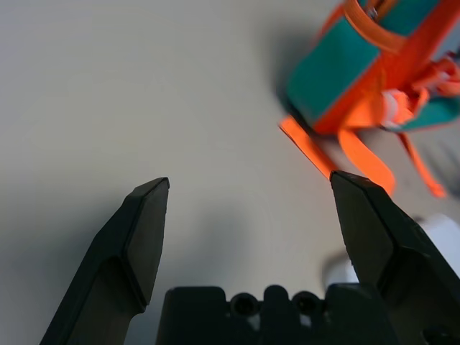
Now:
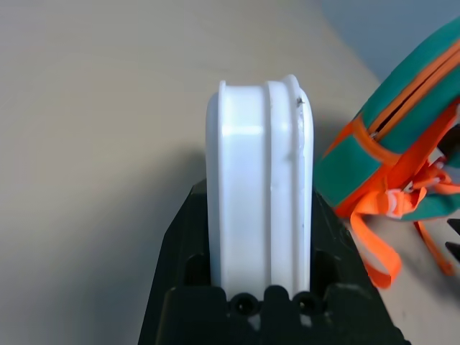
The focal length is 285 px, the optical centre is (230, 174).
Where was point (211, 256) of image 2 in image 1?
moved
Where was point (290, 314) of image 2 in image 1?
on the gripper
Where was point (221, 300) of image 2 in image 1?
on the gripper
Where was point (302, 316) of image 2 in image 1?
on the gripper
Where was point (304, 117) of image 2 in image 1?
moved
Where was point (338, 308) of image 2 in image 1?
on the gripper
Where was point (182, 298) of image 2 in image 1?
on the gripper
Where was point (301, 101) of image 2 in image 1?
moved
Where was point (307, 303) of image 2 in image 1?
on the gripper
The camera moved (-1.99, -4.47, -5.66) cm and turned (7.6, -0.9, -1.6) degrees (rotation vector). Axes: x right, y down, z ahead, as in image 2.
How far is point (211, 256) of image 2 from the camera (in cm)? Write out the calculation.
In image 1: it moved, so can't triangulate
Depth by eye ≈ 8.2 cm
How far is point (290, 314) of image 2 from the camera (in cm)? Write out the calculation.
In image 1: it moves with the camera, so can't triangulate
Depth by eye ≈ 6.2 cm
